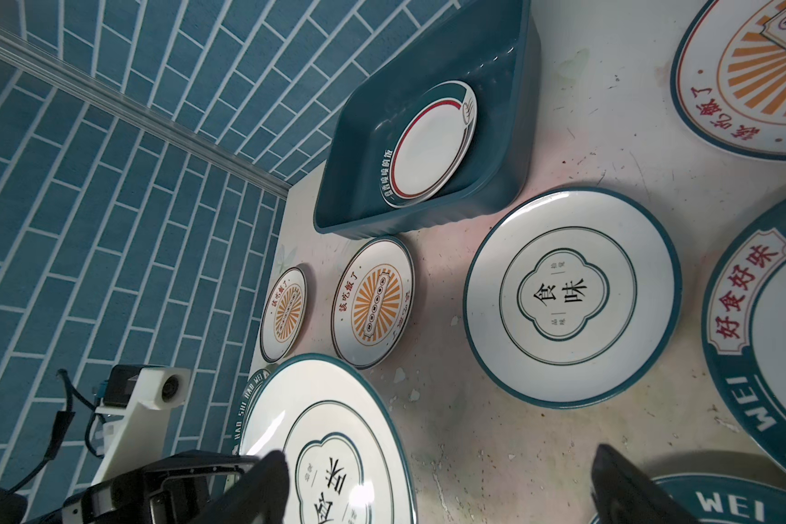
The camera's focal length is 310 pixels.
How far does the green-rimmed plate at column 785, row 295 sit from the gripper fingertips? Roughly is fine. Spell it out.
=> Two hundred forty millimetres.
